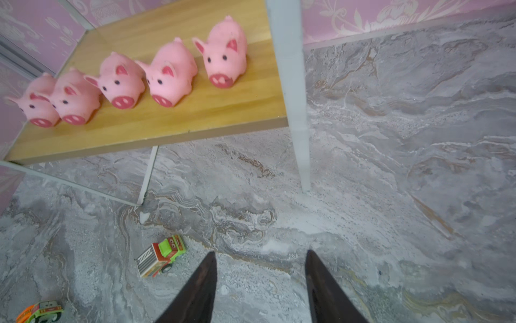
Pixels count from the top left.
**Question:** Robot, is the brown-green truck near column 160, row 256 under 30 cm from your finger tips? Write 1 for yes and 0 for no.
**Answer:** 1

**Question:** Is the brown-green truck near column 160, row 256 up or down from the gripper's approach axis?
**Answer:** down

